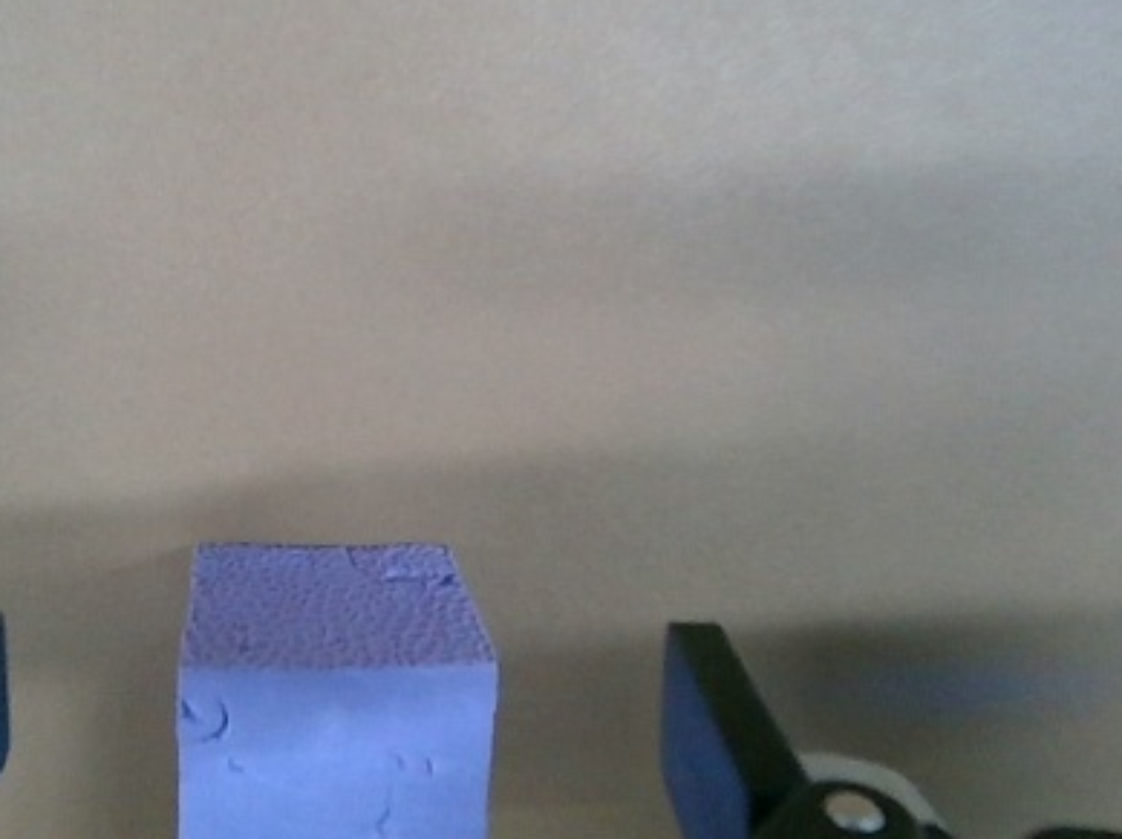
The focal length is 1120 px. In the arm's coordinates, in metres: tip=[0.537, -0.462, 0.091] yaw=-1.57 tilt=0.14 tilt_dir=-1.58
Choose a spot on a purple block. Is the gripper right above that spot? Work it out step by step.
Purple block: pixel (336, 733)
Going straight down, the gripper lands at: (303, 485)
Error right in the picture ≈ 0.002 m
Error up in the picture ≈ -0.028 m
Picture right, in the arm's axes = (cos(yaw), sin(yaw)) = (cos(-1.57), sin(-1.57)) = (0.001, -1.000)
Picture up, in the arm's axes = (-sin(yaw), cos(yaw)) = (1.000, 0.001)
Move = error right * picture right + error up * picture up = 0.002 * (0.001, -1.000) + (-0.028) * (1.000, 0.001) = (-0.028, -0.002) m
New position = tip + move = (0.537, -0.462) + (-0.028, -0.002) = (0.509, -0.464) m
Distance to move = sqrt((-0.028)^2 + (-0.002)^2) = 0.028 m
Lined up (within 0.02 m)? 0.028 >= 0.02, so no
